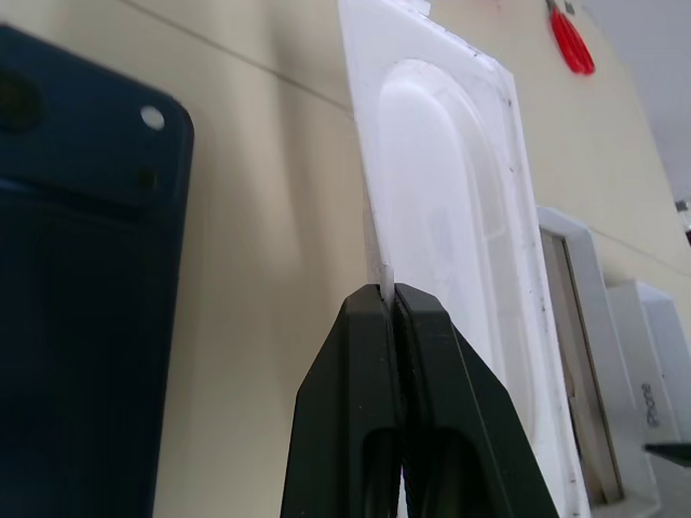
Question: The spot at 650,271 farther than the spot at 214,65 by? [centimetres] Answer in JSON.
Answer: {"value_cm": 31.2}

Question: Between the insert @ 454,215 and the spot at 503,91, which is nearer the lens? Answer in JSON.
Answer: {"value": "insert @ 454,215"}

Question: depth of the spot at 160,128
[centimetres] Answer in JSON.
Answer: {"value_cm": 13.5}

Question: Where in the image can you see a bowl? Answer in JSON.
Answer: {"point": null}

